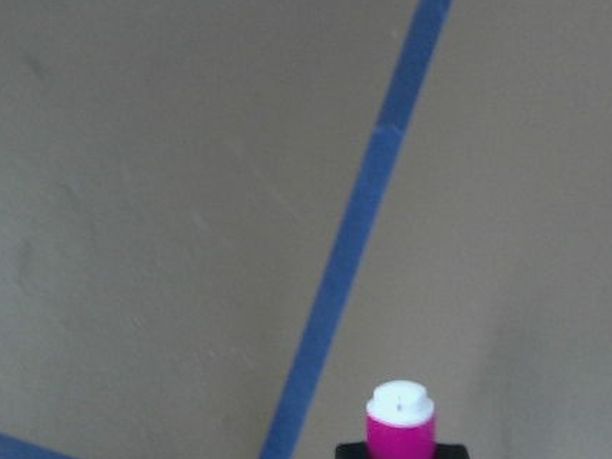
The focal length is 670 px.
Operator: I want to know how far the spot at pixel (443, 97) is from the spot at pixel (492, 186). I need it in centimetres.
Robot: roughly 3.2 centimetres
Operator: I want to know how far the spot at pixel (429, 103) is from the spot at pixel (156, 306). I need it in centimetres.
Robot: roughly 10.7 centimetres
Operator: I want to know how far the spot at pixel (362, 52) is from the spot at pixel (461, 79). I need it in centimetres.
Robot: roughly 3.2 centimetres
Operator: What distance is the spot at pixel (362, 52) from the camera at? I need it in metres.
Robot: roughly 0.209 metres
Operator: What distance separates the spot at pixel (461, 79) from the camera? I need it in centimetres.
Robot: roughly 20.9 centimetres
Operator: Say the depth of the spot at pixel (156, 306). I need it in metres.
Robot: roughly 0.210 metres
